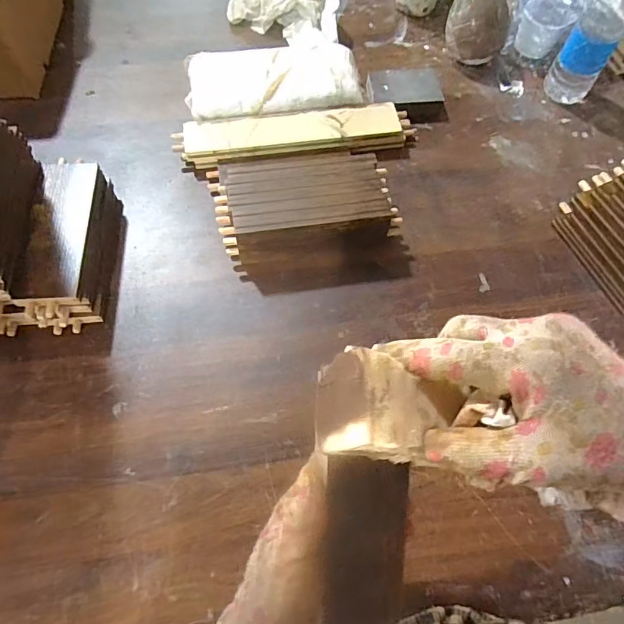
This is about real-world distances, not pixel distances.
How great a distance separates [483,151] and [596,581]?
1.674 feet

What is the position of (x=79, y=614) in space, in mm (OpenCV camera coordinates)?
(-202, 262, 398)

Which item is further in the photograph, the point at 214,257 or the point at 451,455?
the point at 214,257

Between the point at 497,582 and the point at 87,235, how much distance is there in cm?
53.4

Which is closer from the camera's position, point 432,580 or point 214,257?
point 432,580

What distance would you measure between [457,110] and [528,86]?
12.7cm

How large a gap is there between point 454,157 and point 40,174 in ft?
1.70

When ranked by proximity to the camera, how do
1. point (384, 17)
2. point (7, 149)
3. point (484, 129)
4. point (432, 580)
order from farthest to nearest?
point (384, 17) → point (484, 129) → point (7, 149) → point (432, 580)

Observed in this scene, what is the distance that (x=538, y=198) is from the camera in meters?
0.60

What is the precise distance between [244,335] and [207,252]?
0.394 feet

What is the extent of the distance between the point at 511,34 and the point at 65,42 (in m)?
0.68

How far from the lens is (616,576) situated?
0.42 metres

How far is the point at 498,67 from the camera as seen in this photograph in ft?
2.28

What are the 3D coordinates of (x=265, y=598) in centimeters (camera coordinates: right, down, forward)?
(-2.8, 16.7, 26.9)

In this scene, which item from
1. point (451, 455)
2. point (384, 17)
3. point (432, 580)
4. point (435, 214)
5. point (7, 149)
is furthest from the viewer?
point (384, 17)

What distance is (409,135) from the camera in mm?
626

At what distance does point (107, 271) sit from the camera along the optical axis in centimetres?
52.5

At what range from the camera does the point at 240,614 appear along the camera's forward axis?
11.18 inches

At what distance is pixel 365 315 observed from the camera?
1.721 ft

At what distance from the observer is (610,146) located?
643mm

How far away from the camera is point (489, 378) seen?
218mm

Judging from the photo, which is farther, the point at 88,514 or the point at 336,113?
the point at 336,113

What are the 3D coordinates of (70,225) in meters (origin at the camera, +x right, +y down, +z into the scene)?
(-0.262, -0.094, 0.493)
